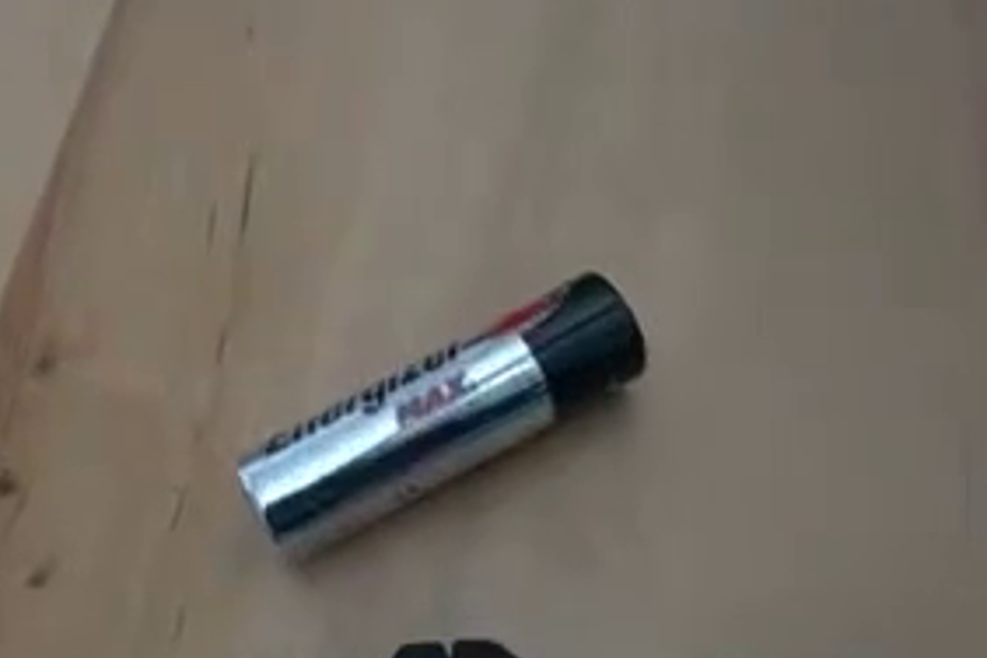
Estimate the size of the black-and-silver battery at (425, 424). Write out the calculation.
Real size ≈ 5.0 cm
Edges: (255, 513), (631, 317)
Size in pixels = √((631 - 255)² + (513 - 317)²) = 424 px
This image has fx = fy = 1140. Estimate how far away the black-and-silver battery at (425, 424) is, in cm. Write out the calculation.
Depth = focal length × real size / size in pixels = 1140 × 5.0 / 424 = 13.4 cm
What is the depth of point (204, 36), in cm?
17.6
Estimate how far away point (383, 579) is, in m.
0.135
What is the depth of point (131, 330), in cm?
15.5
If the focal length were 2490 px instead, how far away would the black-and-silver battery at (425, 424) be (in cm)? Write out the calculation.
Depth = focal length × real size / size in pixels = 2490 × 5.0 / 424 = 29.4 cm
